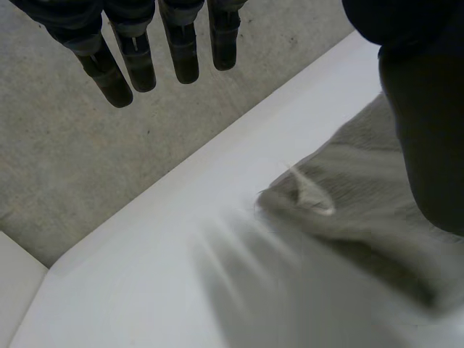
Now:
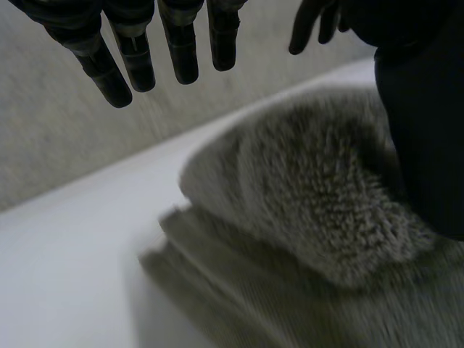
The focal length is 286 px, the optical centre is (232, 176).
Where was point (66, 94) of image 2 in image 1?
[156, 89]
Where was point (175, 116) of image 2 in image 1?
[249, 86]
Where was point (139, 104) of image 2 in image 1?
[217, 82]
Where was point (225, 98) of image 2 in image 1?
[292, 58]
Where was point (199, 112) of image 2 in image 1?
[270, 77]
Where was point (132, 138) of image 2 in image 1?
[216, 116]
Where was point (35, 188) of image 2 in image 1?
[148, 177]
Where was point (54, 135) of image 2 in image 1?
[154, 128]
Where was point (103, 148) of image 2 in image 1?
[194, 131]
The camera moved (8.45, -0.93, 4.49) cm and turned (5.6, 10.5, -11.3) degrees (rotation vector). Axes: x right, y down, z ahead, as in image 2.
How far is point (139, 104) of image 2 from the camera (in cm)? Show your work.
In image 1: (217, 82)
Lens distortion: small
Corrected for the turn = (217, 82) rotated by (-5.6, -10.5, 11.3) degrees = (181, 104)
Disparity in x = 181 - 139 = 42 px
Pixels from centre = 181 - 232 = -51 px
Depth = (focal length * move right - pixels from centre * move ahead) / disparity = (286 * 8.45 - (-51) * 4.49) / 42 = (2416.7 - (-228.99)) / 42 = 2645.69 / 42 = 63.0 cm
